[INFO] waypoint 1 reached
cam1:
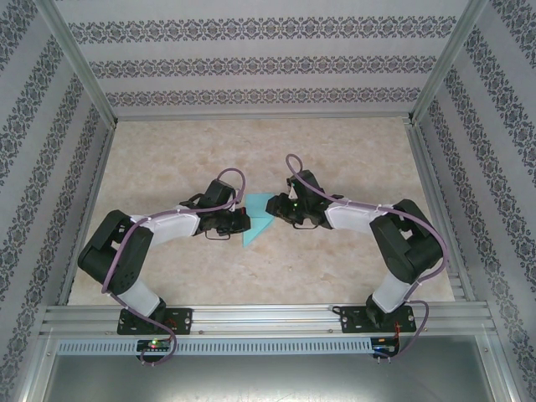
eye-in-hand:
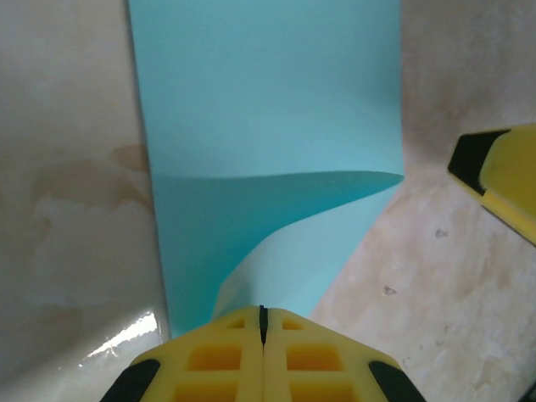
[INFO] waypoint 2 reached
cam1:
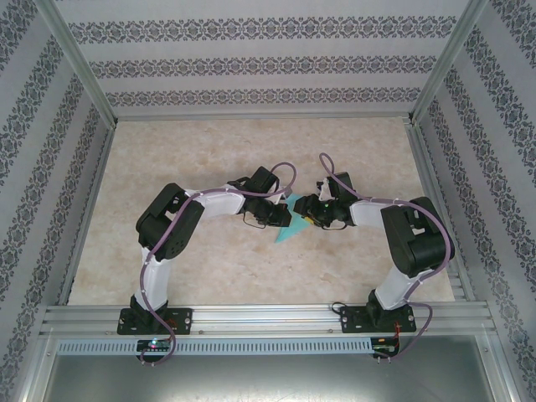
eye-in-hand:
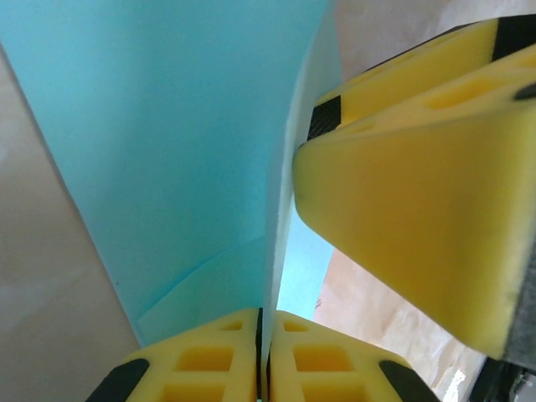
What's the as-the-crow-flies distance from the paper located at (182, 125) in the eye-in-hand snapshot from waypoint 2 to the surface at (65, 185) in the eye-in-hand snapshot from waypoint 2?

roughly 3.0 centimeters

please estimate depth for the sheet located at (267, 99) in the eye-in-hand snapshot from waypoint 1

The camera is 11.7 centimeters from the sheet located at (267, 99) in the eye-in-hand snapshot from waypoint 1.

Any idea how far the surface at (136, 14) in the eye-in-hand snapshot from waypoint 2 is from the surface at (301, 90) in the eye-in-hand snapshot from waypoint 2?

~5.2 centimeters

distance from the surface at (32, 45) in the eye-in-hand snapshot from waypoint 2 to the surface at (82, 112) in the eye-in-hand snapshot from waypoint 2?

1.4 centimeters or so.

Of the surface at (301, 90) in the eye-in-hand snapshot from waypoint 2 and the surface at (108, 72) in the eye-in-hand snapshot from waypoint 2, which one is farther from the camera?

The surface at (301, 90) in the eye-in-hand snapshot from waypoint 2 is the farther one.

